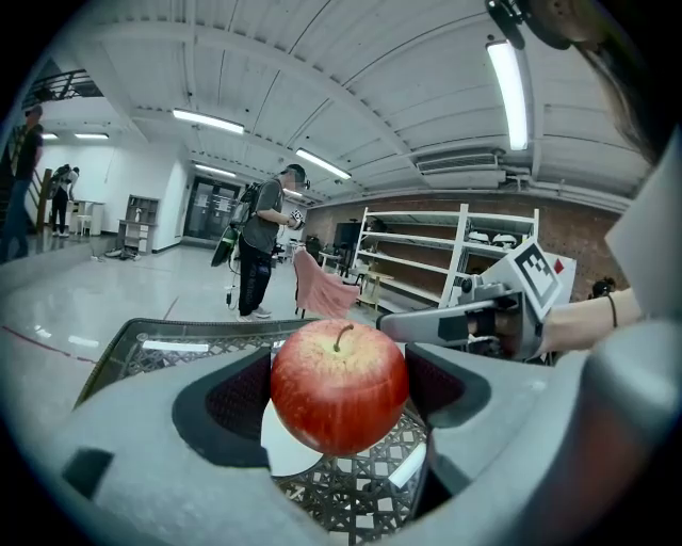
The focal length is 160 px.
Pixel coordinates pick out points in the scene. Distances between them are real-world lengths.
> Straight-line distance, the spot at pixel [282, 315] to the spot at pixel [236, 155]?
4.63 m
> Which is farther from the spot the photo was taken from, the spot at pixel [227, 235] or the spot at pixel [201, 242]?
The spot at pixel [201, 242]
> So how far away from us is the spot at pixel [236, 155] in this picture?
3.46 m
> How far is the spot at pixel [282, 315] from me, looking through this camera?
1.97 m
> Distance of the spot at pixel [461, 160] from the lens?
1.88 m
